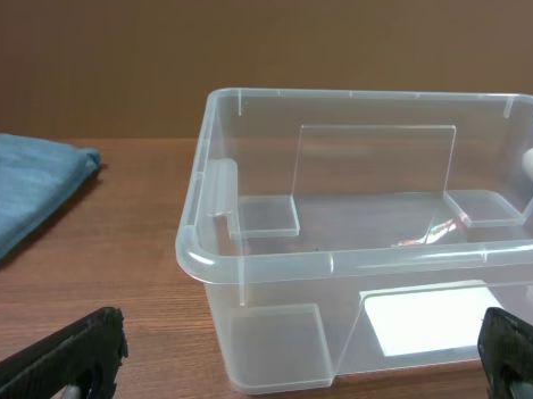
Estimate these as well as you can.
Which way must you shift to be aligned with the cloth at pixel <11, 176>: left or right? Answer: Left
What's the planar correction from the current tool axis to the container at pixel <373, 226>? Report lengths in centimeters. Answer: Right by 7.8 centimeters / down by 14.5 centimeters
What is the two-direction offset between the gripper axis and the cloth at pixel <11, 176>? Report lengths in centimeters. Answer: Left by 30.9 centimeters / down by 8.0 centimeters
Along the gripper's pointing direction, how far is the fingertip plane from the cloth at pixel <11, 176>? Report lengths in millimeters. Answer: ~283 millimeters
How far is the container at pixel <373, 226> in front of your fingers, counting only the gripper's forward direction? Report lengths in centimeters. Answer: ~29.2 centimeters
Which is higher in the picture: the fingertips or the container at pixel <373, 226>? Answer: The container at pixel <373, 226>
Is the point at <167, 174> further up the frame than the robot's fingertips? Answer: Yes
